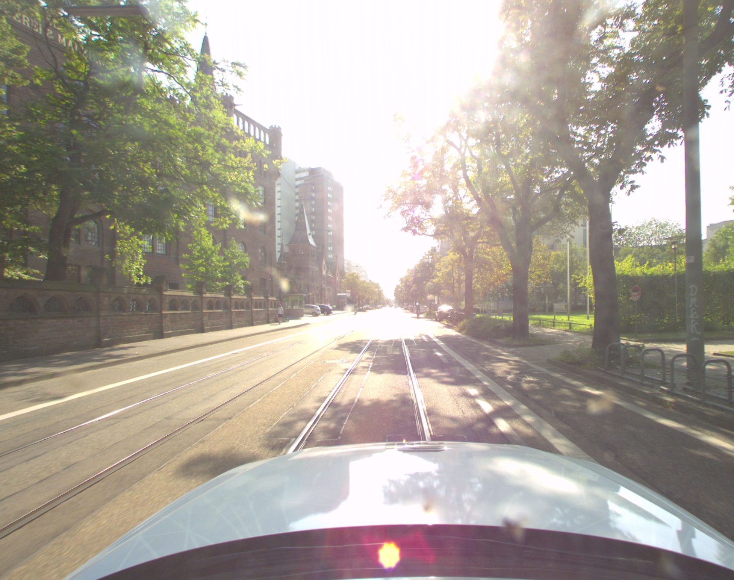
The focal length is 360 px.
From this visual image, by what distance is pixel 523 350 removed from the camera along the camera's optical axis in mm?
12538

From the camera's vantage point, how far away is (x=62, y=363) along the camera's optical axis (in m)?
11.0

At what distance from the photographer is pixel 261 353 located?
492 inches

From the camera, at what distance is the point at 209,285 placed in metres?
25.7

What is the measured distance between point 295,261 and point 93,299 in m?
51.4

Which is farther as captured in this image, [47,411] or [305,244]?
[305,244]

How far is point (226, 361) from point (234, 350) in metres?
3.24

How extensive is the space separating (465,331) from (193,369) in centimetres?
1558

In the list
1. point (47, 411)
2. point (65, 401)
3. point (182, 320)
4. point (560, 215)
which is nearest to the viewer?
point (47, 411)

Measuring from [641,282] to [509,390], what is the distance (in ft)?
47.0

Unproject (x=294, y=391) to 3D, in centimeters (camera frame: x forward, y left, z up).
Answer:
(667, 127, -181)

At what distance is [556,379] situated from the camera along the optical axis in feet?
23.5

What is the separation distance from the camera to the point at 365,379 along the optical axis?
7624mm

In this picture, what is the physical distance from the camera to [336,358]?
36.1ft

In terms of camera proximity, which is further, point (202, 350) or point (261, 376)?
point (202, 350)

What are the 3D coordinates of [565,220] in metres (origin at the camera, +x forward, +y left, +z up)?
(14.13, -8.14, 2.81)

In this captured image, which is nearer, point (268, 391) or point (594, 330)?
point (268, 391)

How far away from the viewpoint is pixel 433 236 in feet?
79.7

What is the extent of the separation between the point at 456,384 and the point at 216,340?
45.2 ft

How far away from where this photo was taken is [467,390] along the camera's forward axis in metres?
6.38

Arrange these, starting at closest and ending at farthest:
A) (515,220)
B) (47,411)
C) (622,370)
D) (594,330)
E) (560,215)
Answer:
(47,411) → (622,370) → (594,330) → (560,215) → (515,220)

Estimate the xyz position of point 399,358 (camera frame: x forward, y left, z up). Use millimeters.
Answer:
(10522, -1000, -1983)

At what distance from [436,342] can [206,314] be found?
1359 centimetres
